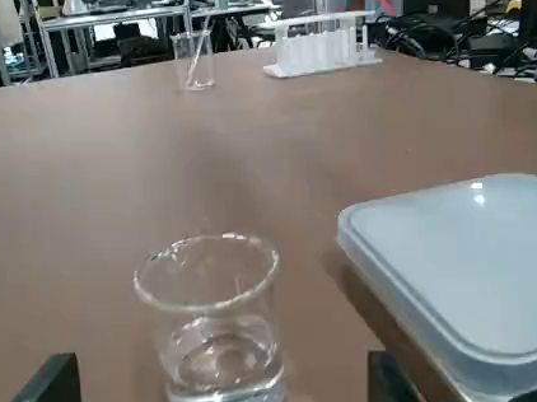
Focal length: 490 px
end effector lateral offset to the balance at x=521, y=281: 0.129 meters to the right.
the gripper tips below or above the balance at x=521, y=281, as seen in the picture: Below.
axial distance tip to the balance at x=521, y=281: 0.068 meters.
